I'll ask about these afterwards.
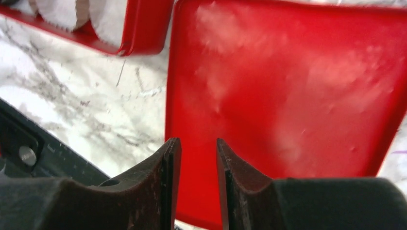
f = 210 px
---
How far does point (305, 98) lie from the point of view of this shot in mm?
186
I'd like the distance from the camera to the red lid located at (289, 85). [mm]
187
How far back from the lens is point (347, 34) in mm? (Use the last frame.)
165
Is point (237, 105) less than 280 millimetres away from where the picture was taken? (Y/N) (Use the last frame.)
Y
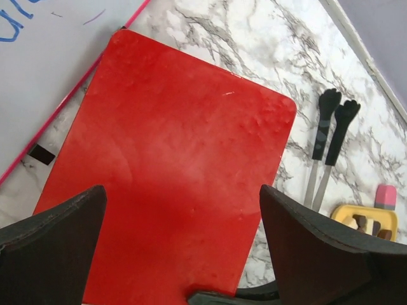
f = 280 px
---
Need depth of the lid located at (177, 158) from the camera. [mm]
257
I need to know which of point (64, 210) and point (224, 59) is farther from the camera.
point (224, 59)
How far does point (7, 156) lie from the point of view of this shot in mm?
247
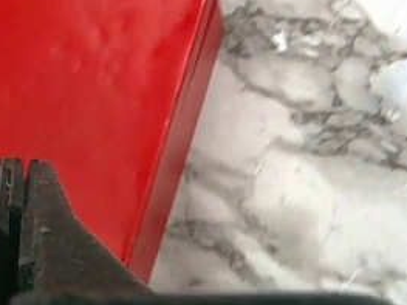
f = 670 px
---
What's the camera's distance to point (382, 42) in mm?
307
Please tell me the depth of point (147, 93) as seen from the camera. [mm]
244
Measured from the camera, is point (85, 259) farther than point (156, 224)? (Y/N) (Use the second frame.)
N
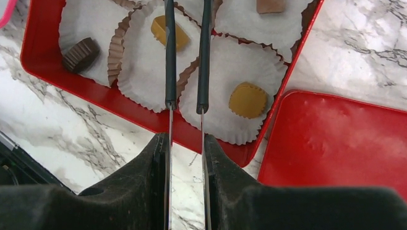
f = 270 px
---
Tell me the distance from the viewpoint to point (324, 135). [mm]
229
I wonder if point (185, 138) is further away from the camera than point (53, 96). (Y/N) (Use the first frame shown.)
N
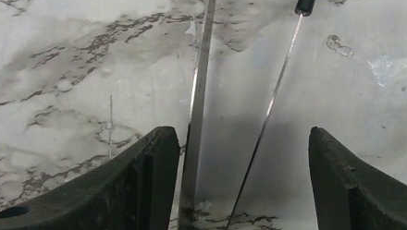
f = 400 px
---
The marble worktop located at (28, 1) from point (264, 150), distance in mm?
119
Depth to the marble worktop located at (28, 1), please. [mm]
178
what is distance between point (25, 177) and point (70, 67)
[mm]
52
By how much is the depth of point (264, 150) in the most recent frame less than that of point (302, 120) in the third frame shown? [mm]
139
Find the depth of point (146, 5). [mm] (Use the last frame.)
170
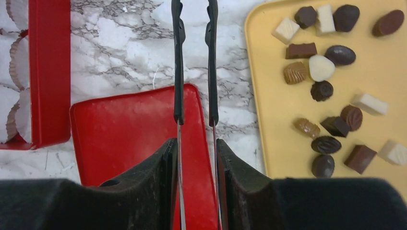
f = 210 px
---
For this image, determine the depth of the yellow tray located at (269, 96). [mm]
294
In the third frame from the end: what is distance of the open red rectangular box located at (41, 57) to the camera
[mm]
223
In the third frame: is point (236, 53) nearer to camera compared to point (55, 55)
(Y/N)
N
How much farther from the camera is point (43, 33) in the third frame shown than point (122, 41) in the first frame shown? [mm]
95
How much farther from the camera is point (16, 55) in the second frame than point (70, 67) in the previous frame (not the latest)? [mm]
33
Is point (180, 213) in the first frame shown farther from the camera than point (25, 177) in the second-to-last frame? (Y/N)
Y
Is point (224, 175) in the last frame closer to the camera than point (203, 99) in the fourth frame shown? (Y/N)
Y
